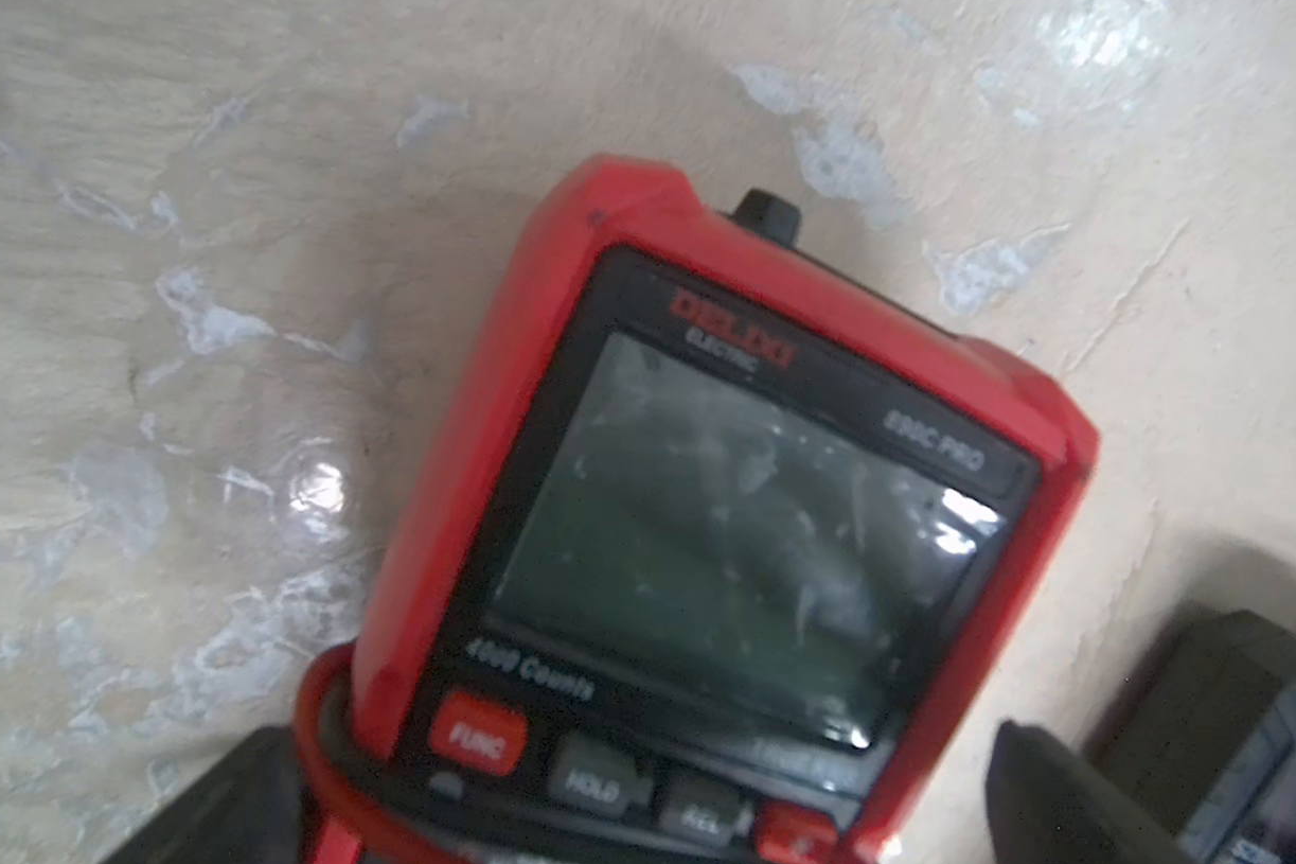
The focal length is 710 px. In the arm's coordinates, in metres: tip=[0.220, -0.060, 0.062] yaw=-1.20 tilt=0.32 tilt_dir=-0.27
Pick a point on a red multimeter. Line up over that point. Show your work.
Red multimeter: at (661, 804)
Going straight down, the gripper lands at: (661, 763)
Error right in the picture ≈ -0.001 m
Error up in the picture ≈ 0.003 m
Picture right, in the arm's axes = (cos(yaw), sin(yaw)) = (cos(-1.20), sin(-1.20)) = (0.362, -0.932)
Picture up, in the arm's axes = (-sin(yaw), cos(yaw)) = (0.932, 0.362)
Move = error right × picture right + error up × picture up = -0.001 × (0.362, -0.932) + 0.003 × (0.932, 0.362) = (0.002, 0.002) m
Target = tip + move = (0.220, -0.060) + (0.002, 0.002) = (0.222, -0.058) m
Distance to move = √(0.002² + 0.002²) = 0.003 m
Lined up before moving (within 0.02 m)? 0.003 < 0.02, so yes
